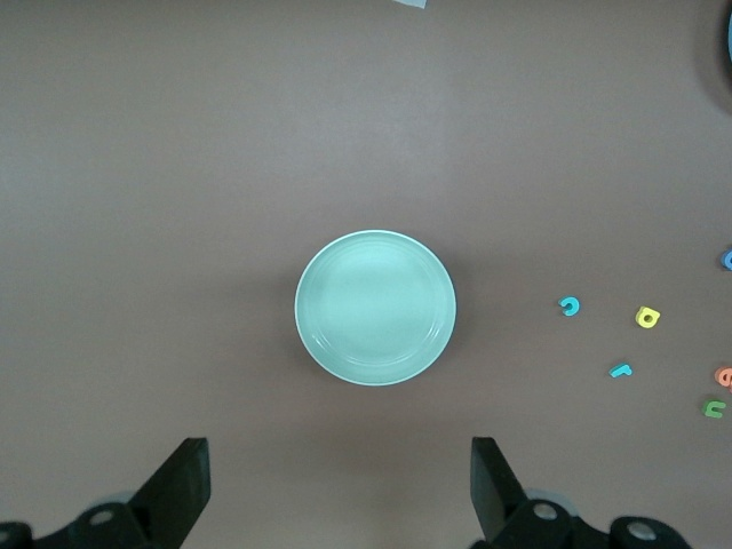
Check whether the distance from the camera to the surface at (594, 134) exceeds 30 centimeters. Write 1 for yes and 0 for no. 1
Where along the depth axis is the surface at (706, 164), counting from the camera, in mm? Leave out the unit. 533
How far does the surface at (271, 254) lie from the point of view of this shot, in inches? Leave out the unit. 22
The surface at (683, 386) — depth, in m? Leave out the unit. 0.59
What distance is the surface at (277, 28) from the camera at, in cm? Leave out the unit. 50
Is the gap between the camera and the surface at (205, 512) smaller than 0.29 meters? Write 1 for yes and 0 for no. 0
